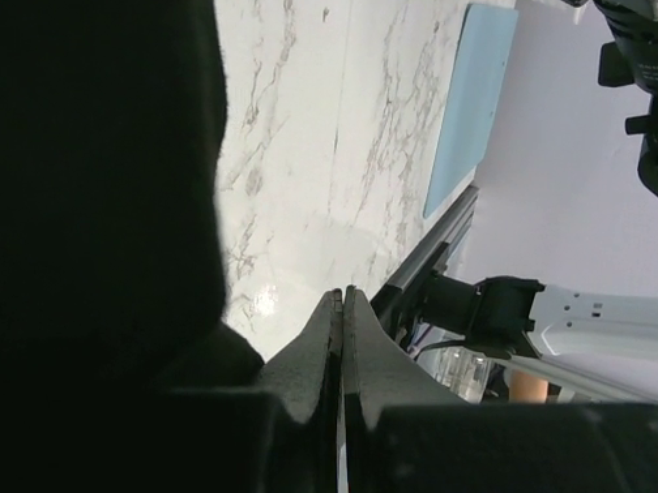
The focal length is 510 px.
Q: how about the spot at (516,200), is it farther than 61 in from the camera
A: No.
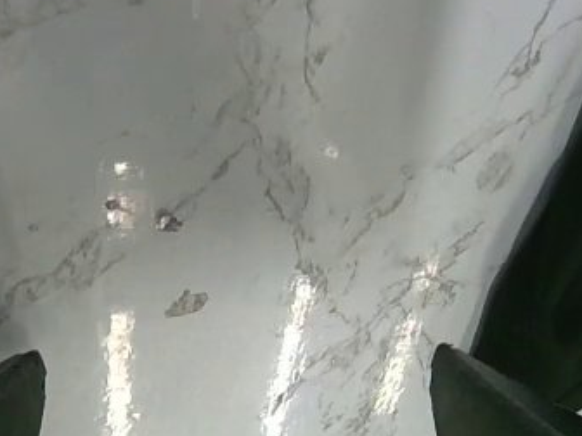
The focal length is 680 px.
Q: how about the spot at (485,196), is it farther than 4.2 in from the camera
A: Yes.
